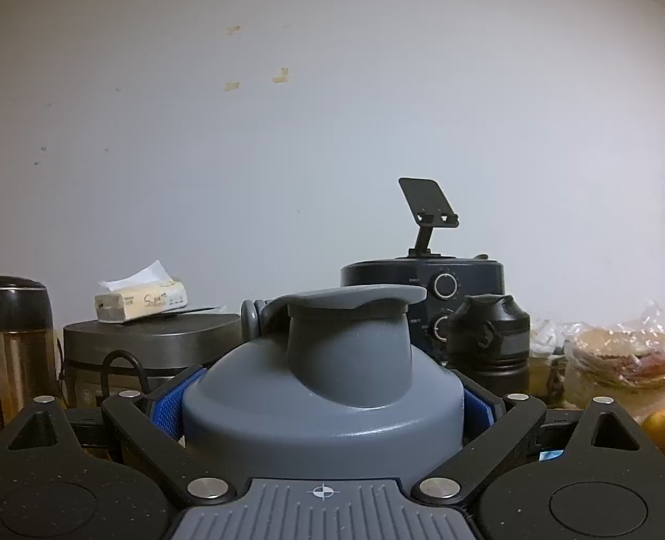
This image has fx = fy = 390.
<question>In this picture, how far from the camera is the spot at x=533, y=92? (Unit: inches)</question>
<answer>39.8 in</answer>
<question>Check whether the spot at x=234, y=31 lies at a greater depth than the spot at x=65, y=527.</question>
<answer>yes</answer>
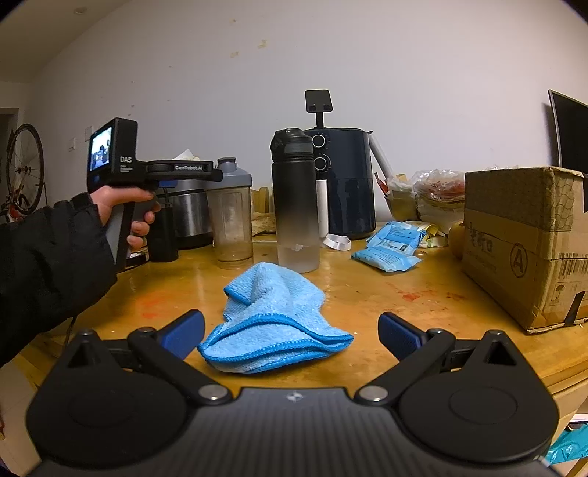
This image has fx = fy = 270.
<question>In this picture, how far from the camera is the spot at x=430, y=312? (Unit: inches)</question>
<answer>11.2 in</answer>
<question>Check whether the spot at x=171, y=152 lies at a greater depth than the spot at x=280, y=226.</question>
<answer>yes</answer>
